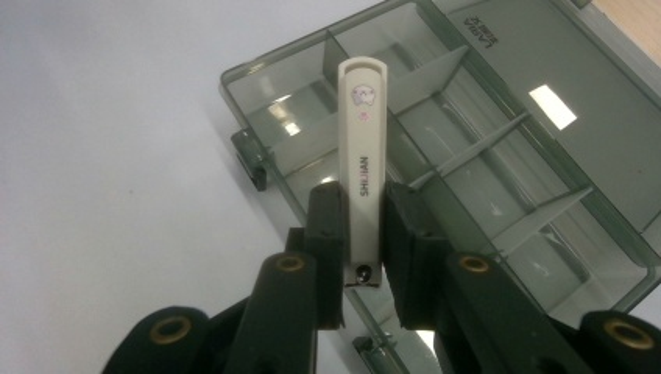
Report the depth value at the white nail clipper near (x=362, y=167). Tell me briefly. I'd say 89 mm.
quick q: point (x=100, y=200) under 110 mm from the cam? no
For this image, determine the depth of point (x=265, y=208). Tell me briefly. I'd estimate 188 mm.
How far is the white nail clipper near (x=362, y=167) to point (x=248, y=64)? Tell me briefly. My estimate is 110 mm.
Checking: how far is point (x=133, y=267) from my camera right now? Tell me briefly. Approximately 172 mm.
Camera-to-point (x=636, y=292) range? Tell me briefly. Estimated at 151 mm.
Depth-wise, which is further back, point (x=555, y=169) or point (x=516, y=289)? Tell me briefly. It's point (x=555, y=169).
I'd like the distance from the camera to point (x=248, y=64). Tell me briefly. Looks like 169 mm.
